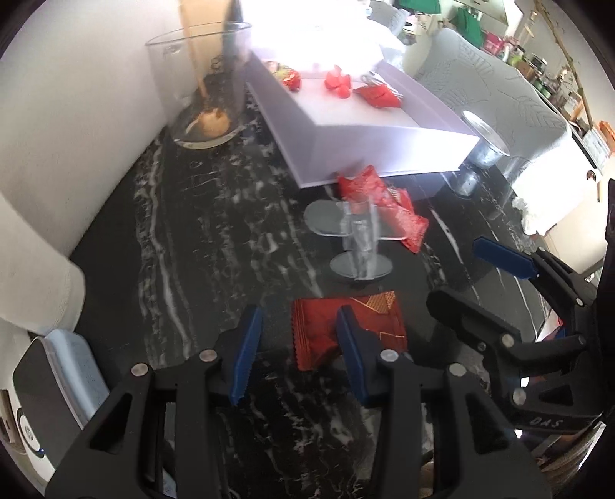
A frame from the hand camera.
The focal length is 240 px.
how about the spot at pixel (120,267), is it farther than 0.07m from the camera
Answer yes or no.
Answer: yes
Depth ordering question: the spot at pixel (422,166) in front of the spot at pixel (368,175) relative to the camera? Answer yes or no.
Answer: no
Depth of the spot at pixel (304,236) from the viewer?
Answer: Looks like 0.164m.
I need to know if the spot at pixel (420,141) is closer than 0.33m to the camera. Answer yes or no.
Answer: yes
How far apart are the spot at pixel (268,278) and the spot at pixel (422,166) in real space, point to point?
Answer: Roughly 0.194m.
Compare the depth of the spot at pixel (268,278) and the spot at pixel (273,197); which is closer to the camera?
Answer: The spot at pixel (268,278) is nearer the lens.
Determine the distance from the spot at pixel (420,141) to the spot at pixel (304,236).
Answer: Close to 0.136m.
Straight-line distance, the spot at pixel (120,267) to the spot at pixel (273,197)?
Answer: About 0.127m apart.
